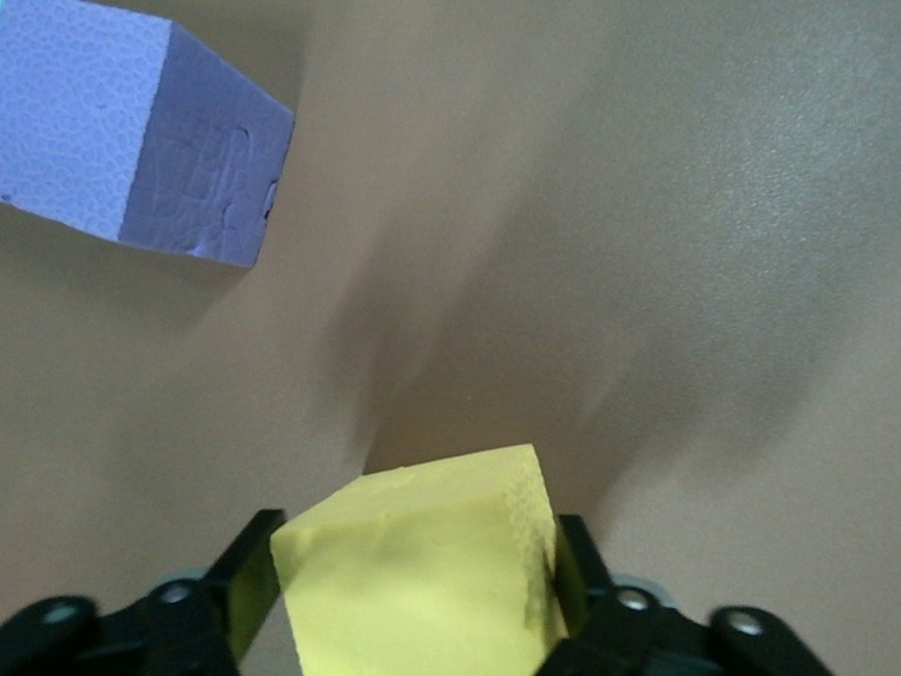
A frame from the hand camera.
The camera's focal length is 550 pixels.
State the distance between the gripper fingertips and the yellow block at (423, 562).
4 centimetres, roughly.
